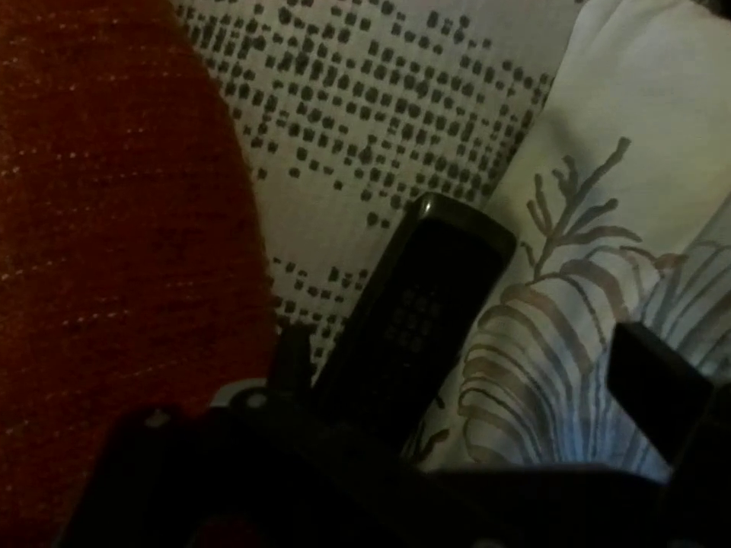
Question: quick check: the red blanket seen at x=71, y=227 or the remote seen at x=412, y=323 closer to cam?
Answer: the red blanket

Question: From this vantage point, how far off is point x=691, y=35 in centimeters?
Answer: 23.7 cm

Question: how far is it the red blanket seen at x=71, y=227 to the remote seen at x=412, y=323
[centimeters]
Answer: 14.6 cm

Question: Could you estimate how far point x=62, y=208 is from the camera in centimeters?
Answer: 18.6 cm

